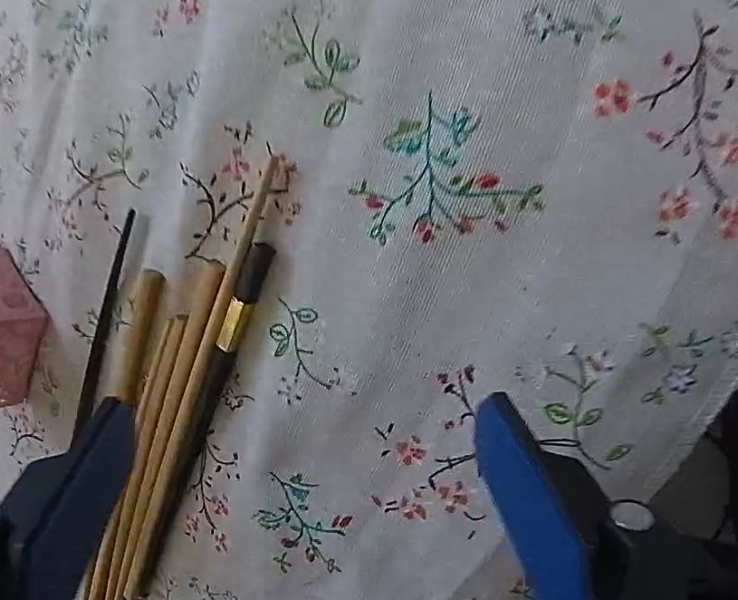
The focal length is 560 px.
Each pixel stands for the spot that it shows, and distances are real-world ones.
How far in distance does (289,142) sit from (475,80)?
6.7 centimetres

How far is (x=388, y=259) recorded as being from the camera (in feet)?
0.555

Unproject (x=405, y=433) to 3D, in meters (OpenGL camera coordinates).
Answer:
(0.012, -0.042, -0.174)

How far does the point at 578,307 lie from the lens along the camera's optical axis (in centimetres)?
14.5

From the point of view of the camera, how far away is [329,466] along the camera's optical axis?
18.8cm

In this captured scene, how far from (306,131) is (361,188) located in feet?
0.093

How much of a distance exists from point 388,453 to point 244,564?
0.292 feet

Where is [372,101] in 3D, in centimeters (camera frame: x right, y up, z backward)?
(0.2, 6.1, -16.6)

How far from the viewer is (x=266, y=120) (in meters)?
0.183

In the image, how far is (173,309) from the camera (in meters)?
0.211

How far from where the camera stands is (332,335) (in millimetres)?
181

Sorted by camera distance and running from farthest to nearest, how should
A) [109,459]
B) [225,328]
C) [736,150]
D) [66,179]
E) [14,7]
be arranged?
[14,7] → [66,179] → [225,328] → [736,150] → [109,459]

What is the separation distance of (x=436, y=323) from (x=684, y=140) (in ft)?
0.289

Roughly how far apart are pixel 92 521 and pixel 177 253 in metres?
0.135

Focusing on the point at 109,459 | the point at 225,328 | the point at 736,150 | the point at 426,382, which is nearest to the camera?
the point at 109,459

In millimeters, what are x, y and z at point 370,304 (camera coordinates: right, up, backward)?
(1, -2, -174)

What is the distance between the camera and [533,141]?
0.474ft

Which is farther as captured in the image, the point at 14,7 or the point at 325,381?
the point at 14,7

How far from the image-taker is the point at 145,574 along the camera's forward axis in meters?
0.243

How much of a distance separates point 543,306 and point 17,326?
241mm

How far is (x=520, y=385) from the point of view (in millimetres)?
155

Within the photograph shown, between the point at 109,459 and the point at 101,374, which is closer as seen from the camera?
the point at 109,459

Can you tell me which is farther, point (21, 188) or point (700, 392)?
point (21, 188)
